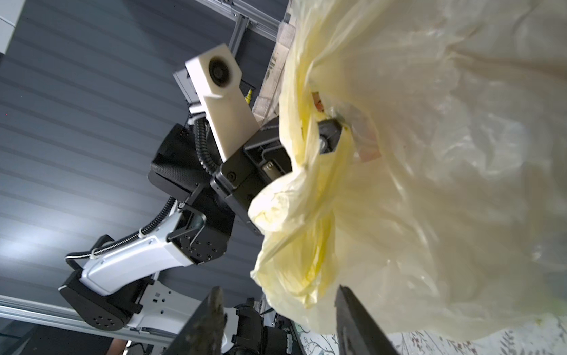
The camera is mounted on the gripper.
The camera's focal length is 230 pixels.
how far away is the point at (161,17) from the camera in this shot 695 mm.
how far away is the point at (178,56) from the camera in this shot 716 mm.
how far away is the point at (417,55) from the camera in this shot 92 mm.
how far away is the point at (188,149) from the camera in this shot 242 mm.
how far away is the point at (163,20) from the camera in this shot 697 mm.
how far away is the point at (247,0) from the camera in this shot 704 mm.
